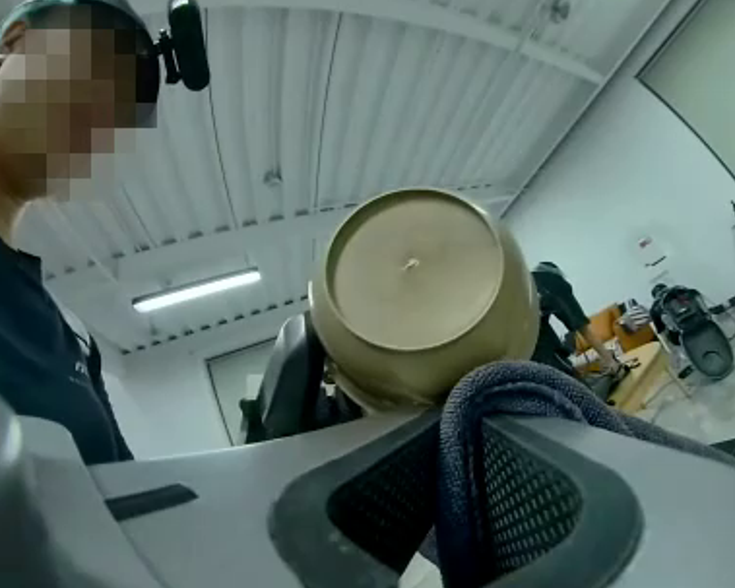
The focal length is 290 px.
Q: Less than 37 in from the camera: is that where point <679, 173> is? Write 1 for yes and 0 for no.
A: 0
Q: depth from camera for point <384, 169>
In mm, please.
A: 2710 mm
